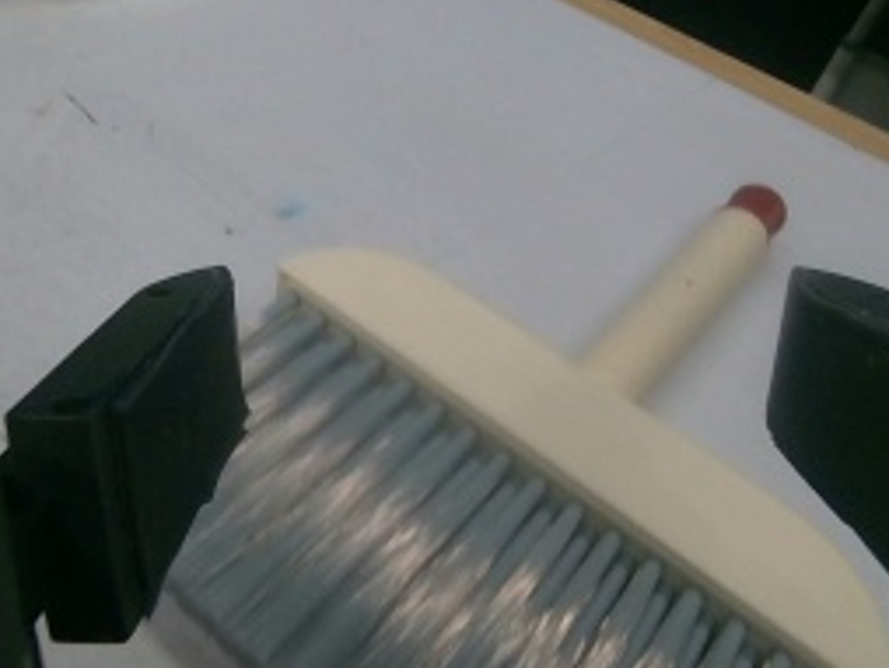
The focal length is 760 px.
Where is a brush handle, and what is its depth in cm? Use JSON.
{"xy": [645, 337], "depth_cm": 22.3}
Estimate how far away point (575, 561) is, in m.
0.16
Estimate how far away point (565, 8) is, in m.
0.43
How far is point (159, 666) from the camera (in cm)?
13.9
